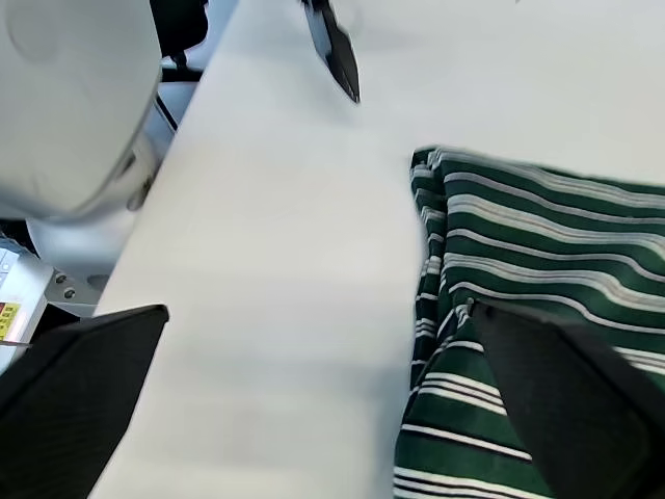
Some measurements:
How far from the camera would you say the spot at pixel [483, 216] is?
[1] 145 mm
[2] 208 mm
[2]

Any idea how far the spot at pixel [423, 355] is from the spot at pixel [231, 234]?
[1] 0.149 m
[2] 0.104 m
[1]

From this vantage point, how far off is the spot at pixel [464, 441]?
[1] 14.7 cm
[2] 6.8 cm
[1]

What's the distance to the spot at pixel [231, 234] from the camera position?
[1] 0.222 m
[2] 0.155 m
[1]

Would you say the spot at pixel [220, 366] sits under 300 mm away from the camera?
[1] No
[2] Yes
[2]

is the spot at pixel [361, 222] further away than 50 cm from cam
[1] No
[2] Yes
[1]

